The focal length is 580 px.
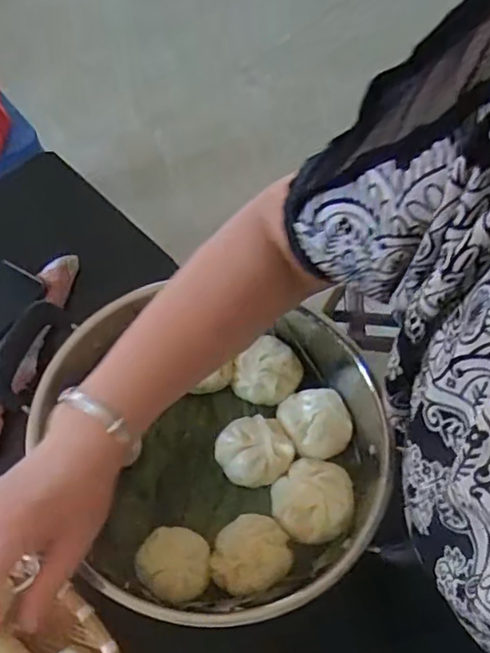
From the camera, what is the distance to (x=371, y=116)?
0.34m

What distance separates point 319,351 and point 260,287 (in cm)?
18.6

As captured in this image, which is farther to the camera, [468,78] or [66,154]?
[66,154]

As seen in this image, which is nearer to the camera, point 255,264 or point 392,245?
point 392,245

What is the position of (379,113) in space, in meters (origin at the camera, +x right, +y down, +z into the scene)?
(0.068, -0.107, 0.341)

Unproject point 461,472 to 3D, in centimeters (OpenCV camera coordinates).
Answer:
(9.9, 6.9, 27.3)

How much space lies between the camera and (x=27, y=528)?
1.052ft

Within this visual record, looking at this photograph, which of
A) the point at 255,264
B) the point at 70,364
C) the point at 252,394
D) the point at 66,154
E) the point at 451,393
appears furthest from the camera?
the point at 66,154

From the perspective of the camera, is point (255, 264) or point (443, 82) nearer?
point (443, 82)

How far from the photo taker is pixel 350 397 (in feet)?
1.89

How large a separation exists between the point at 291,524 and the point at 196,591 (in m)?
0.10

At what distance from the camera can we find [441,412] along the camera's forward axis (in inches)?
12.76

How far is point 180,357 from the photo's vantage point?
40.5 centimetres

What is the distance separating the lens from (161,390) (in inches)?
15.63

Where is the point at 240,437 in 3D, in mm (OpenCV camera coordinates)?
(-5, 105, 527)

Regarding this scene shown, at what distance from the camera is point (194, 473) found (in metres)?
0.54

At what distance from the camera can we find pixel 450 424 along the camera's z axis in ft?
1.05

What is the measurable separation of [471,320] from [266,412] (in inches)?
11.58

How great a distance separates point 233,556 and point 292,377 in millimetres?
182

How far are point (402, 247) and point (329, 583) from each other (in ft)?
0.80

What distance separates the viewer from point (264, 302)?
1.374 ft

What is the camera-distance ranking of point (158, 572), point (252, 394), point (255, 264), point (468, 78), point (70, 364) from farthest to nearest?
point (252, 394)
point (70, 364)
point (158, 572)
point (255, 264)
point (468, 78)

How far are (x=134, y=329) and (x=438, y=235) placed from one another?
0.20 m
